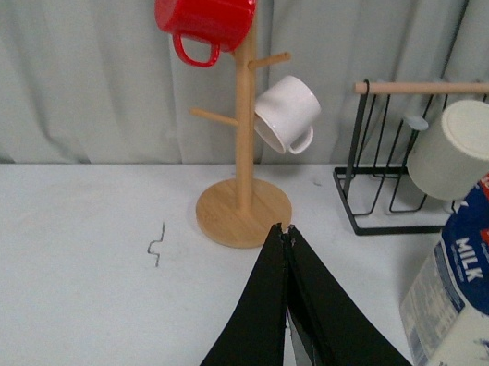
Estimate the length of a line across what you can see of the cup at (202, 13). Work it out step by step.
Physical size ~ 8.6 cm
Edges: (155, 0), (249, 26)
Size in the image = sqrt((249 - 155)**2 + (26 - 0)**2) = 98 px
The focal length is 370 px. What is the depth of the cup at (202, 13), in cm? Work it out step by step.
Distance from the camera = focal length * physical size / size in the image = 370 * 8.6 / 98 = 32.5 cm
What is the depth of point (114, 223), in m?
0.476
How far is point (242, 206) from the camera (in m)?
0.471
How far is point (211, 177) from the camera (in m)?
0.555
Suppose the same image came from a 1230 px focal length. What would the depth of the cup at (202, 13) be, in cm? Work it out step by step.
Distance from the camera = focal length * physical size / size in the image = 1230 * 8.6 / 98 = 107.9 cm
